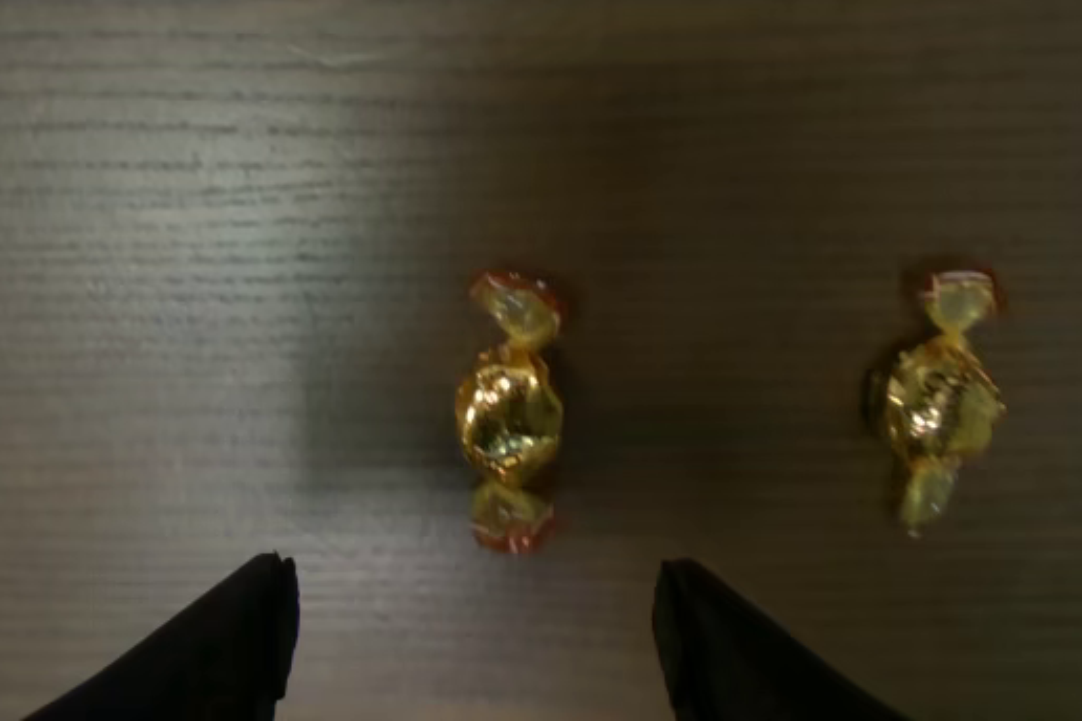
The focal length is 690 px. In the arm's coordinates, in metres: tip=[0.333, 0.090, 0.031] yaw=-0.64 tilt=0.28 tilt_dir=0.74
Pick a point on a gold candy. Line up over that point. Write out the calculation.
Gold candy: pixel (510, 411)
Where the gripper would land: (479, 470)
Offset right in the image: about 0.005 m
Offset up in the image: about 0.013 m
Image right, in the arm's axes = (cos(yaw), sin(yaw)) = (cos(-0.64), sin(-0.64)) = (0.802, -0.597)
Image up, in the arm's axes = (-sin(yaw), cos(yaw)) = (0.597, 0.802)
Move = offset right * image right + offset up * image up = 0.005 * (0.802, -0.597) + 0.013 * (0.597, 0.802) = (0.012, 0.007) m
Goal = tip + move = (0.333, 0.090) + (0.012, 0.007) = (0.345, 0.097) m
Length of the move = sqrt(0.012^2 + 0.007^2) = 0.014 m
Lined up before moving (within 0.02 m)? 0.014 < 0.02, so yes
